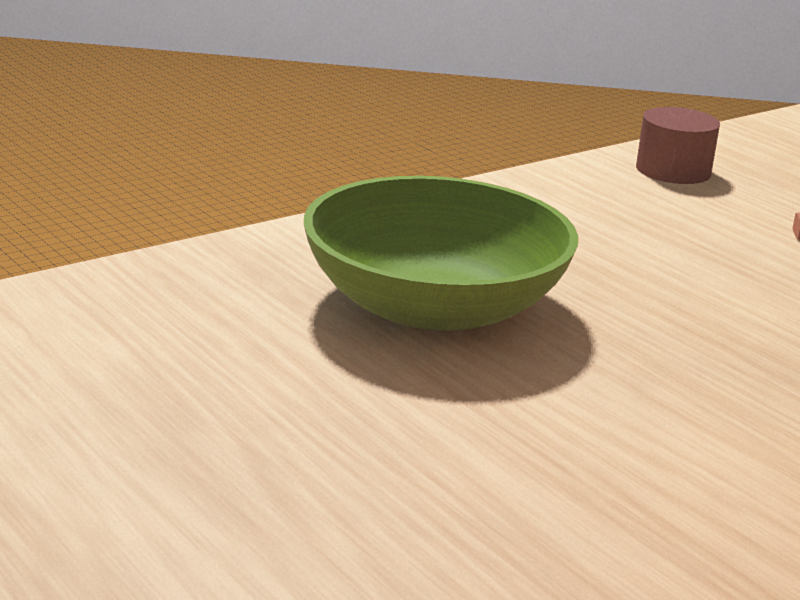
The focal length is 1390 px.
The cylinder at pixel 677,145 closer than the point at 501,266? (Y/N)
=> N
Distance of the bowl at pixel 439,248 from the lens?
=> 20.3 in
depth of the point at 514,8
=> 131.6 in
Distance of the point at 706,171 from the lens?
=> 24.4 in
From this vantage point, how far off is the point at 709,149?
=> 24.2 in
